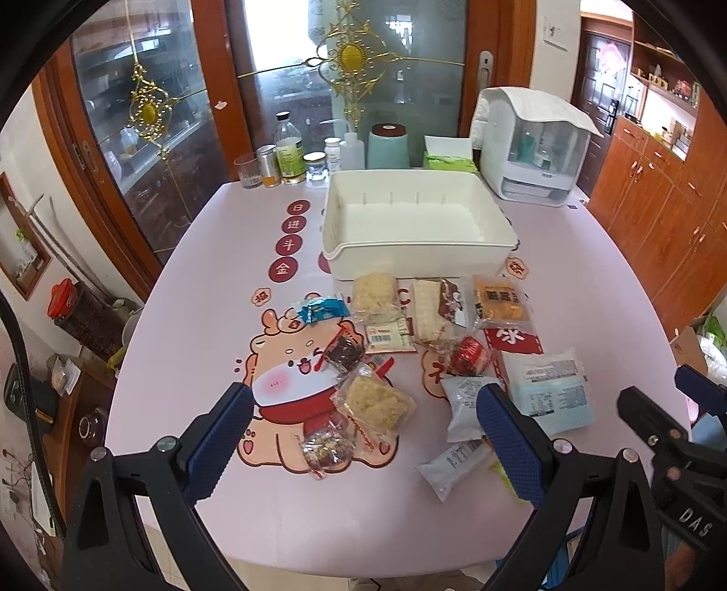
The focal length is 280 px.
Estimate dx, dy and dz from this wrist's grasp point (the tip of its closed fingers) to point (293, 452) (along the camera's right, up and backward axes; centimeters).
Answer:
(-8.3, -14.1, -17.1)

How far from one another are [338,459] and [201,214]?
68.4 cm

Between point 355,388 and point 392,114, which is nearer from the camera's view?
point 355,388

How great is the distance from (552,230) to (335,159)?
1.875 feet

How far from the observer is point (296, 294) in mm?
448

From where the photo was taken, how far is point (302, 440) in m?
0.31

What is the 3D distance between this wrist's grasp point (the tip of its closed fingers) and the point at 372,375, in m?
0.21

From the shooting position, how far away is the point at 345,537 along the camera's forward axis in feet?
0.78

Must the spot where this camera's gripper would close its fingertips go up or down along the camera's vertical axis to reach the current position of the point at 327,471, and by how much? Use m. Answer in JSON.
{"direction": "down", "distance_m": 0.157}

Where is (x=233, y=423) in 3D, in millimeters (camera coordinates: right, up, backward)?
(-46, -41, -87)

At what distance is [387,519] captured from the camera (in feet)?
0.82

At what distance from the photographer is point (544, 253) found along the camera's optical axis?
0.49 meters

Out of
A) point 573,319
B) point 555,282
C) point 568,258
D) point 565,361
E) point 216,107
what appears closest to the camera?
point 565,361

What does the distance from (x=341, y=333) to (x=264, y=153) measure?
53.3cm

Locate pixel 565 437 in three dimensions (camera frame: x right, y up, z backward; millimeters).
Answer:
(282, -178, -279)

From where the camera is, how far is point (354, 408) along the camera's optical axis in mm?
303

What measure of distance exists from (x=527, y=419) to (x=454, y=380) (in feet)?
0.86

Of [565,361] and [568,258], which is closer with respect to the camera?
[565,361]

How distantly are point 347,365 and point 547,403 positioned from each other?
0.890ft

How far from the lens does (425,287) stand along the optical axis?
1.402 feet

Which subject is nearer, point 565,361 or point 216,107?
point 565,361

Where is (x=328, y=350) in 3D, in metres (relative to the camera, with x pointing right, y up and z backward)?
(-0.043, -0.054, -0.358)

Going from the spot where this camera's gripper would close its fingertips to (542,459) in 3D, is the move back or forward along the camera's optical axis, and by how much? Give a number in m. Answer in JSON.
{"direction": "back", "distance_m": 0.072}

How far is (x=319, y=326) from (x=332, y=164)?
1.538ft

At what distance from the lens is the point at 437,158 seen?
0.61 metres

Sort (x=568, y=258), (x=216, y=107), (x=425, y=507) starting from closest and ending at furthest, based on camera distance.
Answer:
1. (x=425, y=507)
2. (x=568, y=258)
3. (x=216, y=107)

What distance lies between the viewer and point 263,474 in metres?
0.28
